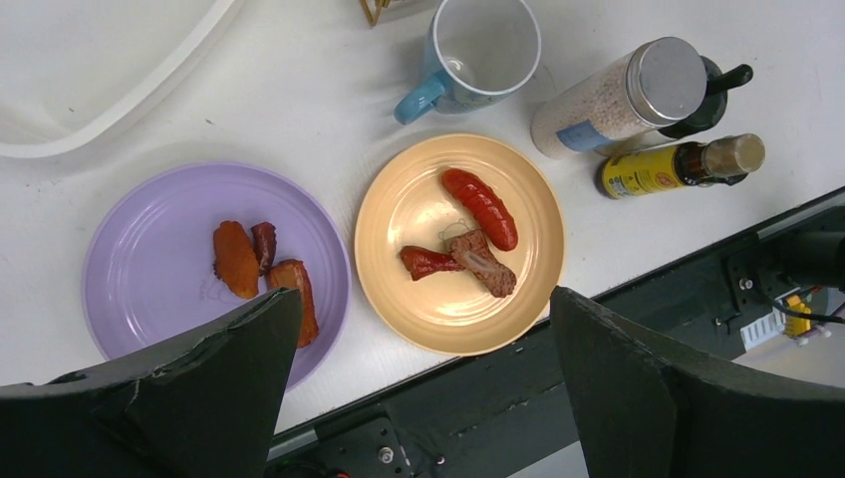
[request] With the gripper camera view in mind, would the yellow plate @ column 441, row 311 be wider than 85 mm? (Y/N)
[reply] Y
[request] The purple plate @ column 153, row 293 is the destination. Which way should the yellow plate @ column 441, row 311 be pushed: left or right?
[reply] left
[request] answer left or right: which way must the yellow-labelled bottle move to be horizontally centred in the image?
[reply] left
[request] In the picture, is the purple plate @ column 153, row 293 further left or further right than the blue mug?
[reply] left
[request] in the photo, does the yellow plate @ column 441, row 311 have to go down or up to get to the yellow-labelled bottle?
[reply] up
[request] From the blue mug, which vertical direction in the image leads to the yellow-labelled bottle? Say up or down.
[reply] down
